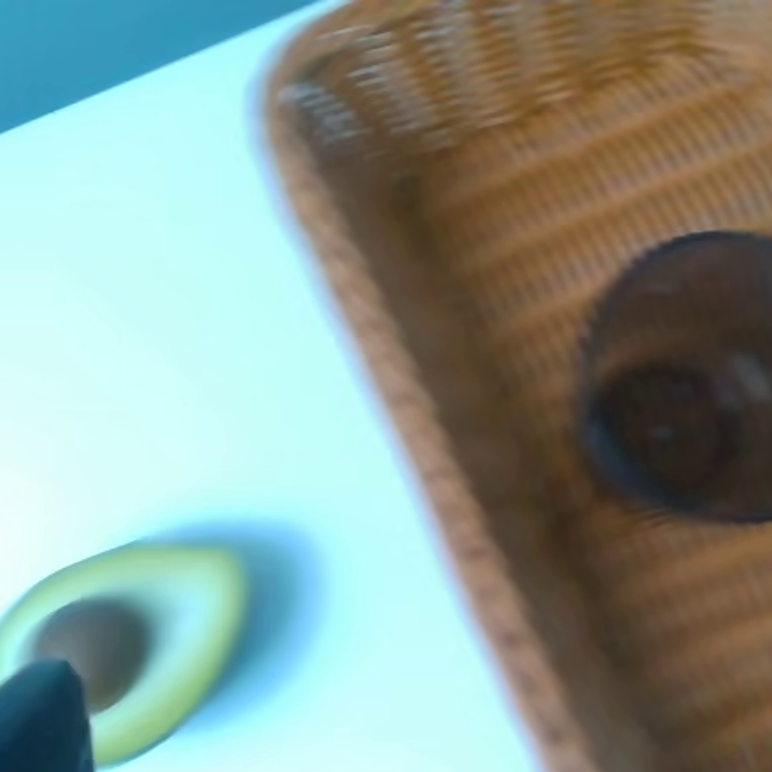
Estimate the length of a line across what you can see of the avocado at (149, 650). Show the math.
True span ≈ 6.5 cm
Endpoints: (37, 586), (211, 686)
Span in pixels = √((211 − 37)² + (686 − 586)²) = 201 px
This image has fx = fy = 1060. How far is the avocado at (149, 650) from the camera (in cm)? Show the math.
Distance from the camera = focal length × true span / span in pixels = 1060 × 6.5 / 201 = 34.3 cm
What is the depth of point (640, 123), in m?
0.374
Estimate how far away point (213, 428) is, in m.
0.379
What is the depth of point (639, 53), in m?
0.372
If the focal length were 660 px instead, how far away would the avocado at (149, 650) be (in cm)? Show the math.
Distance from the camera = focal length × true span / span in pixels = 660 × 6.5 / 201 = 21.3 cm
